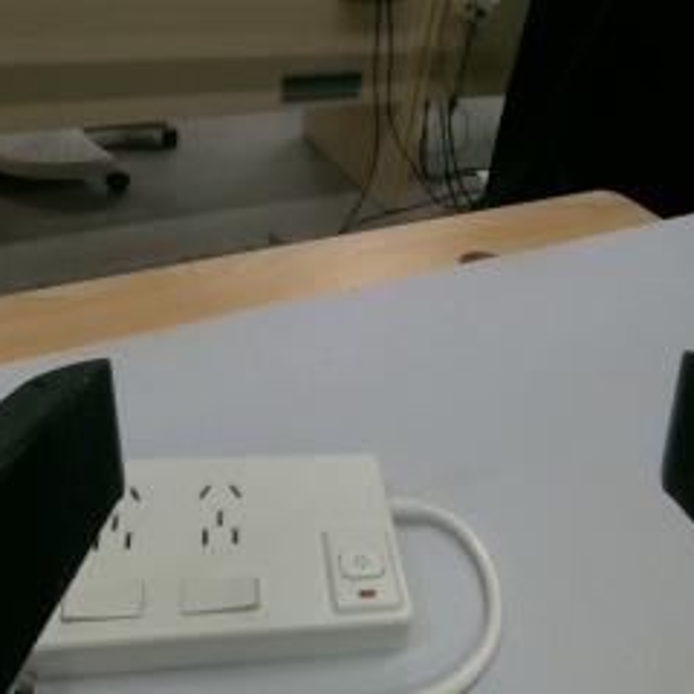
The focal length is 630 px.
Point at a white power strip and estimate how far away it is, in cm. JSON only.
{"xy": [244, 571], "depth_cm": 25.5}
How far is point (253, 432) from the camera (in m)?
0.344
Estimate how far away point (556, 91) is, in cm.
130.4
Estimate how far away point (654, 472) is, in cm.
35.3
